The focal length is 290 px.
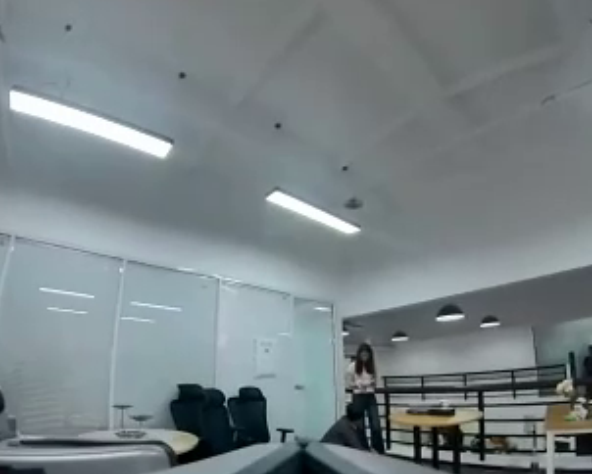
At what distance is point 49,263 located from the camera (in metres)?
2.373

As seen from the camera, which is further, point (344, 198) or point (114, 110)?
point (344, 198)

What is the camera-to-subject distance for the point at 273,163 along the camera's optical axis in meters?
3.642

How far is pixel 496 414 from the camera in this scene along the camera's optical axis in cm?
504.9

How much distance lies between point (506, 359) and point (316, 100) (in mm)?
7353

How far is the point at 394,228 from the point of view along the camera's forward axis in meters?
4.437

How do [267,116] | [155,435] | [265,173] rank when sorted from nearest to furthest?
1. [155,435]
2. [267,116]
3. [265,173]

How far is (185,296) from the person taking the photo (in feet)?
10.295

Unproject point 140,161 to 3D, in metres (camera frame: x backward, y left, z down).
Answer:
(-3.331, 1.818, -0.938)

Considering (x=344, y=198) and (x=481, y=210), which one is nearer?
(x=481, y=210)

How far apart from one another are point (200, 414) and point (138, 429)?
0.686 meters

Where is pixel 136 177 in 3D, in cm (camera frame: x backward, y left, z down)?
(-327.3, 183.7, -74.4)

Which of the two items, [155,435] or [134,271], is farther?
[134,271]

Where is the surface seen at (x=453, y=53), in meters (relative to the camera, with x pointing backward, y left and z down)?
(-2.330, -1.351, -1.679)

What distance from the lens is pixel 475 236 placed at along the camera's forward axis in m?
3.442

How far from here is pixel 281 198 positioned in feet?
9.154

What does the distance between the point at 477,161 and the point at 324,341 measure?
3277 millimetres

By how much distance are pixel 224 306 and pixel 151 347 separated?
986 millimetres

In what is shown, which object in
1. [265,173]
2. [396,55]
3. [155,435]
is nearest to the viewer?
[155,435]

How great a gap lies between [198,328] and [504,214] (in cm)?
388.0

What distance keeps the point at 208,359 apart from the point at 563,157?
477.4cm

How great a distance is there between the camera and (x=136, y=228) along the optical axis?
121.88 inches

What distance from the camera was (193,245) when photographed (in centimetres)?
346.5
